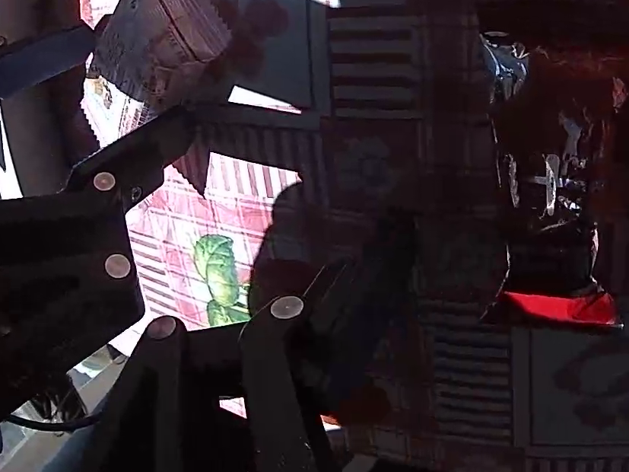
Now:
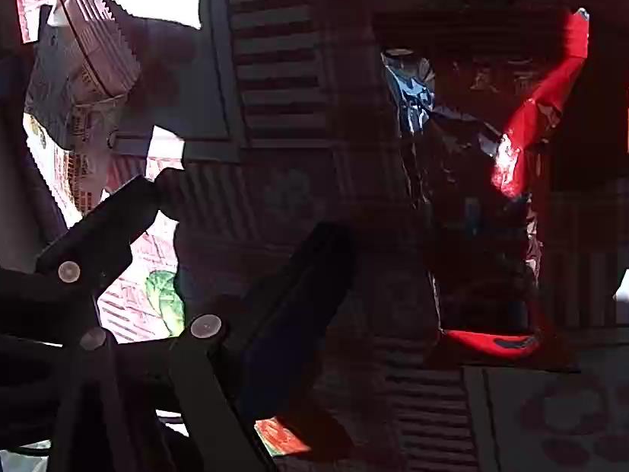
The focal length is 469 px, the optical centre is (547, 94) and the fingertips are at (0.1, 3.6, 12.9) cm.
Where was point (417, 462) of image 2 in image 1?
[451, 425]
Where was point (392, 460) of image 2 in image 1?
[426, 423]
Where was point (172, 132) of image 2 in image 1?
[251, 100]
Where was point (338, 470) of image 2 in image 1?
[371, 435]
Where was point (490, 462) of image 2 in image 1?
[524, 425]
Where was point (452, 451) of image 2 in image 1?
[489, 413]
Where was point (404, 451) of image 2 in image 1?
[440, 414]
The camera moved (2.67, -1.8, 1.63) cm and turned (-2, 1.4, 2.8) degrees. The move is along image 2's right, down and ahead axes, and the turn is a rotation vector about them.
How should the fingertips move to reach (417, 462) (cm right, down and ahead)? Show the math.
Same point in image 1: (451, 425)
Lens distortion: too large to triangulate
Depth ≈ 14.4 cm
Right of the camera ≈ -5.4 cm
Down from the camera ≈ 15.3 cm
From the fingertips = (right, down, depth) - fingertips = (-5.4, 15.3, 14.4) - (0.1, 3.6, 12.9) = (-5.5, 11.7, 1.5) cm
Between the fingers? no
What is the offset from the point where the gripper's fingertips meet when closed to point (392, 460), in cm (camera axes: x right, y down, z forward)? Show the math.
Same point in image 1: (426, 423)
Lens distortion: too large to triangulate
Depth ≈ 14.4 cm
Right of the camera ≈ -6.6 cm
Down from the camera ≈ 15.4 cm
From the fingertips = (right, down, depth) - fingertips = (-6.6, 15.4, 14.4) - (0.1, 3.6, 12.9) = (-6.7, 11.8, 1.5) cm
Between the fingers? no
